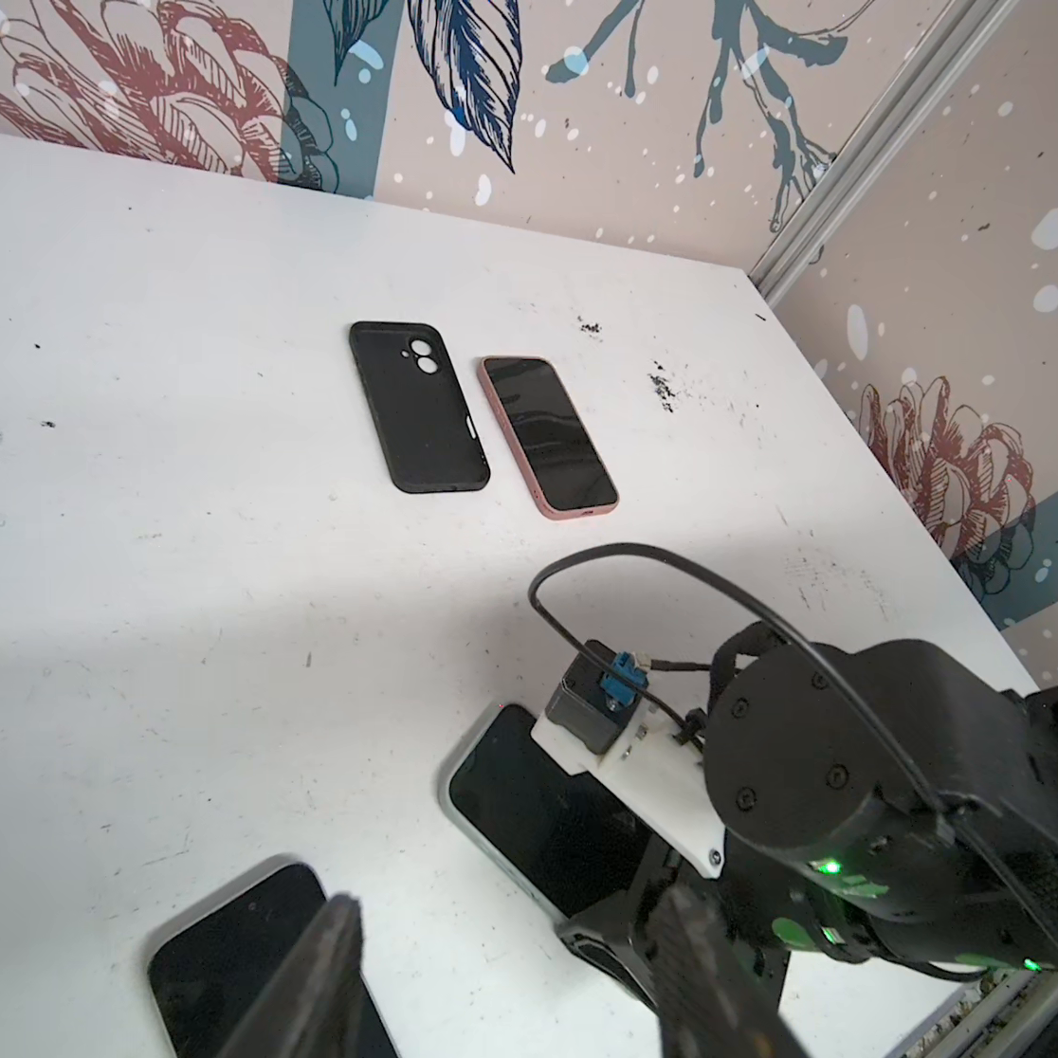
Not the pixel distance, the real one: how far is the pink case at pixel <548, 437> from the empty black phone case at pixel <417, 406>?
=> 4.2 inches
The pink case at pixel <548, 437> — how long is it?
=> 5.9 inches
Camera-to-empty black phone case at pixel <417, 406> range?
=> 18.7 inches
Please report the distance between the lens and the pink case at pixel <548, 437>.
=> 20.0 inches
